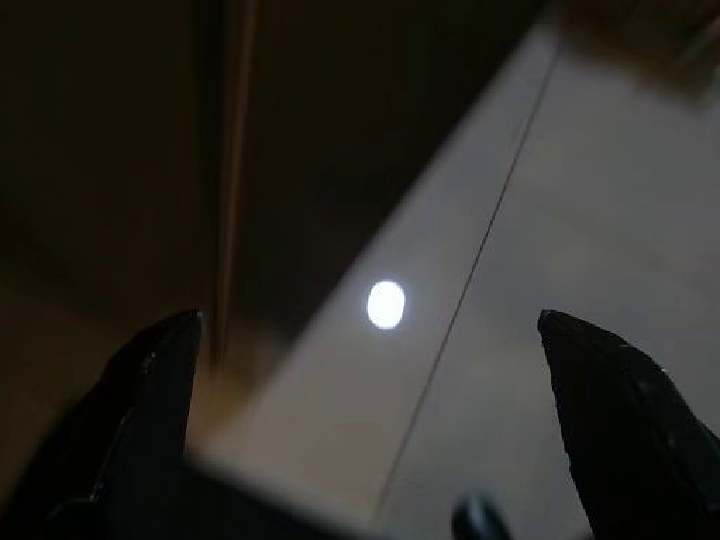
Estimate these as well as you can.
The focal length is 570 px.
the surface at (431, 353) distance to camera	81.8cm
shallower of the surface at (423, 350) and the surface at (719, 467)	the surface at (719, 467)
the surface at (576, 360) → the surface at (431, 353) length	73.0cm
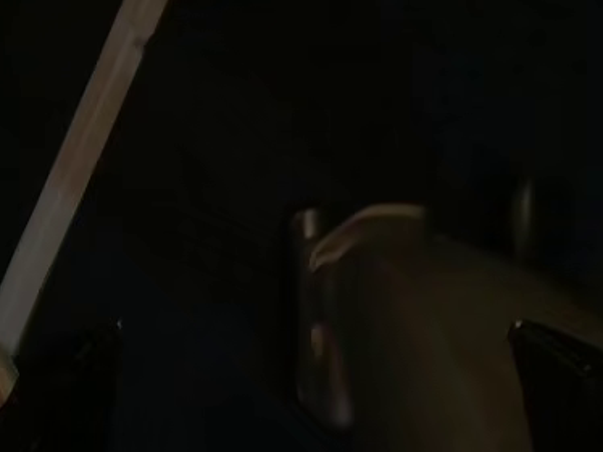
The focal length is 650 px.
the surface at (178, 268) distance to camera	61.6cm
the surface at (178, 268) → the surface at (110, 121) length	15.0cm
